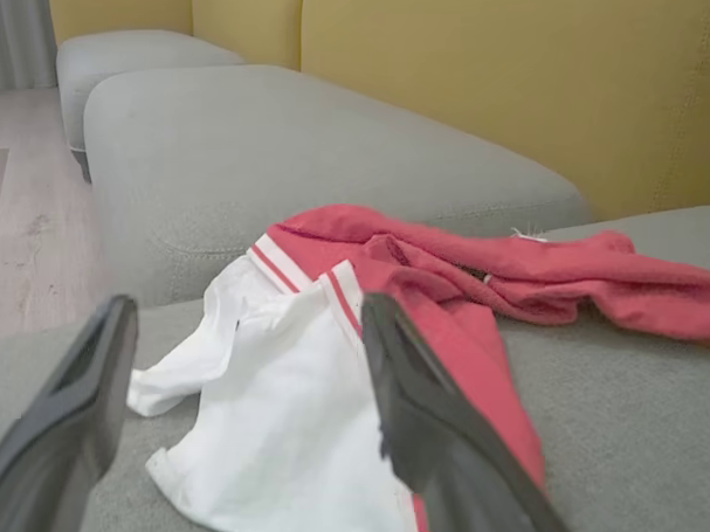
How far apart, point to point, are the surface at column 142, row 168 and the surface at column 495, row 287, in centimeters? 53.7 cm.
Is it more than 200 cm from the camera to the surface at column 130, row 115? No.
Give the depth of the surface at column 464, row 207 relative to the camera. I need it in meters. 0.672 m.
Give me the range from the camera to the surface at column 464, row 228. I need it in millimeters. 663 mm.
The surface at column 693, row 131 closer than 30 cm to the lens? No.
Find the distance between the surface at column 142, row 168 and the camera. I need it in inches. 28.6 in.
